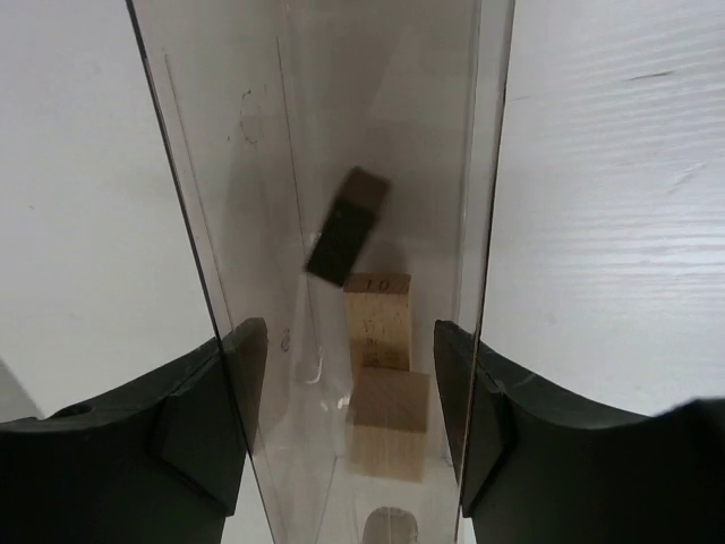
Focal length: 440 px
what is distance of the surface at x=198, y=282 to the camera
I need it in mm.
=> It's 219 millimeters away.
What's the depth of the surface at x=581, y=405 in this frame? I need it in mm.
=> 75 millimeters or so.
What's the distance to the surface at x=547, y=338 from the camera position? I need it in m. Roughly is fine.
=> That's 0.17 meters.
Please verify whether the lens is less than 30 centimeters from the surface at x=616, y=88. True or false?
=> True.
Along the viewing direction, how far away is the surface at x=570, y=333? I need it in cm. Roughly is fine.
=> Looks like 17 centimeters.
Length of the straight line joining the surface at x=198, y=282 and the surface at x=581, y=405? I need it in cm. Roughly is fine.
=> About 19 centimeters apart.
